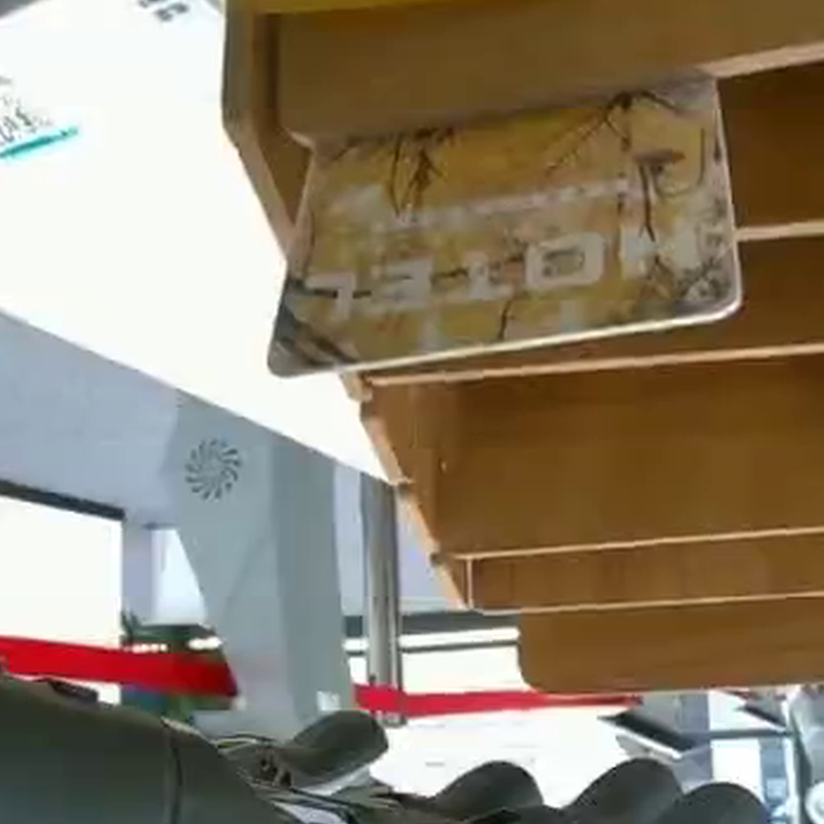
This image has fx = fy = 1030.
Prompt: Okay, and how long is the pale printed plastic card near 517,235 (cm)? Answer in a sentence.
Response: At its longest, the pale printed plastic card near 517,235 measures roughly 5.6 centimetres.

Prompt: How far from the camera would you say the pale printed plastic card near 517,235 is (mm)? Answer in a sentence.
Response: The camera sees the pale printed plastic card near 517,235 at a depth of 126 millimetres.

